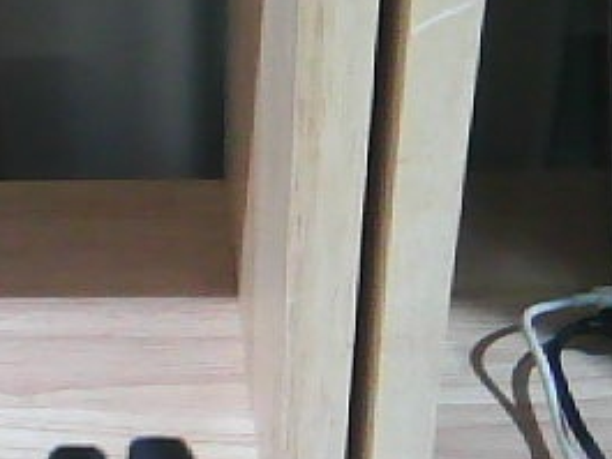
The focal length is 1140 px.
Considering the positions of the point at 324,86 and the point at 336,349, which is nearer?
the point at 324,86

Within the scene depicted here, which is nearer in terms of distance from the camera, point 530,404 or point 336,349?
point 336,349

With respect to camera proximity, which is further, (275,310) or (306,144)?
(275,310)

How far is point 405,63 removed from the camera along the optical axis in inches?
10.57

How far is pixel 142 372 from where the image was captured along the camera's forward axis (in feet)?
1.406

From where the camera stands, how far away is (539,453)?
0.403 meters

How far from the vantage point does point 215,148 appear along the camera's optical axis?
651mm

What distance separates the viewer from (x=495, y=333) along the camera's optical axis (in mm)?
472

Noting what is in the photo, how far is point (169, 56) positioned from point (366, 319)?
360 millimetres

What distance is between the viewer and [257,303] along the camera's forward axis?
1.258 ft

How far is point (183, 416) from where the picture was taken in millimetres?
404

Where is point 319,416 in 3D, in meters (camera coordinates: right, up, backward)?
(0.003, -0.049, -0.300)

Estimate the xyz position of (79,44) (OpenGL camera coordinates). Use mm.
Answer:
(-125, 103, -625)

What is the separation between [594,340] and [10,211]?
27.2cm

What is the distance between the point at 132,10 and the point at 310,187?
0.376 m

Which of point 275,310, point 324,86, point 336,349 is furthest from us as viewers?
point 275,310

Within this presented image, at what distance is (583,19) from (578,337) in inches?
8.85

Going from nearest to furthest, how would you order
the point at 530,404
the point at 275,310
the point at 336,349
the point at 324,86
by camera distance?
the point at 324,86 < the point at 336,349 < the point at 275,310 < the point at 530,404

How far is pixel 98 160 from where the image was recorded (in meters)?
0.651

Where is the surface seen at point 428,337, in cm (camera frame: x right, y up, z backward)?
(3.1, -2.8, -30.1)

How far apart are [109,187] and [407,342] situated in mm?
315

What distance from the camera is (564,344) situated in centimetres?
46.7

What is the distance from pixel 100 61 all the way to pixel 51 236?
0.141 metres
